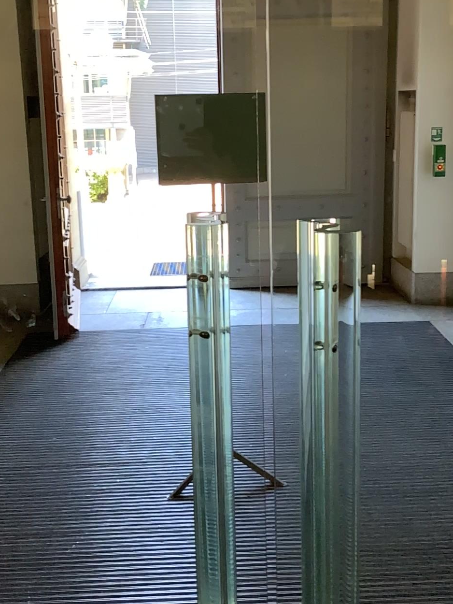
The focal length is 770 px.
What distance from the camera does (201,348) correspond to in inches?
64.6

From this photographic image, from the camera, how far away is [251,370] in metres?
5.04

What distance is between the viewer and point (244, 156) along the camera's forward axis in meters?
3.43

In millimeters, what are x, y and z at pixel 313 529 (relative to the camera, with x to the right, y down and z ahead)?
(361, 937, 3268)

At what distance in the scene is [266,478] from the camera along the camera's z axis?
3.64 m

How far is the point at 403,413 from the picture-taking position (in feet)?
14.3

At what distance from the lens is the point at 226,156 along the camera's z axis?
11.3 feet

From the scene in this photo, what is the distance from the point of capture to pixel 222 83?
1.63 m

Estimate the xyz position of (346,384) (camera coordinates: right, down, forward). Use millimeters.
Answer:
(217, 148, 1407)

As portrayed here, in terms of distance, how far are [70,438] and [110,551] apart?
111 cm

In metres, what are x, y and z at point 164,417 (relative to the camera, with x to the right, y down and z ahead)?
(-0.35, 0.66, 4.48)

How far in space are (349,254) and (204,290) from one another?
32cm

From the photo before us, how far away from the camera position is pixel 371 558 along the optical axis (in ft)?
10.1

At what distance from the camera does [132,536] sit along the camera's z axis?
3265mm
